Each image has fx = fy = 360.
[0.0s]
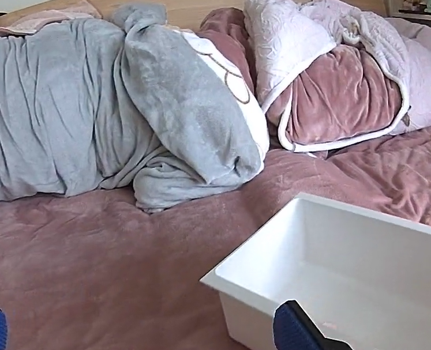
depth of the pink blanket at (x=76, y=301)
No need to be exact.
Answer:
46 centimetres
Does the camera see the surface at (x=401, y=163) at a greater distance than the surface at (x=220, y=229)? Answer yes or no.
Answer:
Yes
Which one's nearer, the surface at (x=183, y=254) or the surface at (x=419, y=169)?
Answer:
The surface at (x=183, y=254)
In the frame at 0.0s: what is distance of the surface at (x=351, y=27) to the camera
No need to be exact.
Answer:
102 centimetres
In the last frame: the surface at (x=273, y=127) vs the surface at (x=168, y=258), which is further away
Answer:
The surface at (x=273, y=127)
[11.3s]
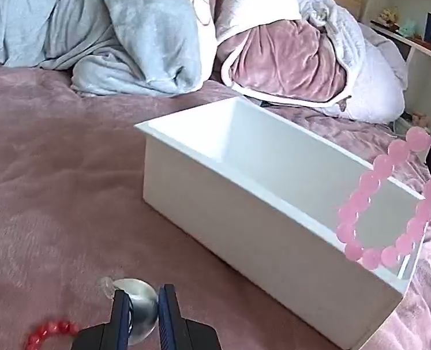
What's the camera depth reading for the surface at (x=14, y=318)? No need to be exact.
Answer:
23 centimetres
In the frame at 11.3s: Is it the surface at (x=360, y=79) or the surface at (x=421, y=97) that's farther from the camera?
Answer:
The surface at (x=421, y=97)
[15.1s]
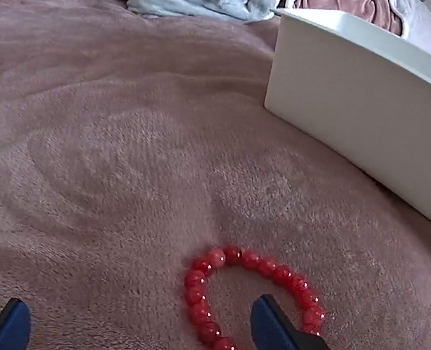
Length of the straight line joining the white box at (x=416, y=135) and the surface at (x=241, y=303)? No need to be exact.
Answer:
19 centimetres
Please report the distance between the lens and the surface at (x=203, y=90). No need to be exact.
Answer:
32 centimetres
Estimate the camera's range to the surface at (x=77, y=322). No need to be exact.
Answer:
13 centimetres
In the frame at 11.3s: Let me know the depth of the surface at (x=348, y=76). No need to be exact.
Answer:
99 centimetres
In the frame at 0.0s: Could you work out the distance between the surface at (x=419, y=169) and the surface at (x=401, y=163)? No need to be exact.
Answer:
5 centimetres
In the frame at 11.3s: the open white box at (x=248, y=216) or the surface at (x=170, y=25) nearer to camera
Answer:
The open white box at (x=248, y=216)
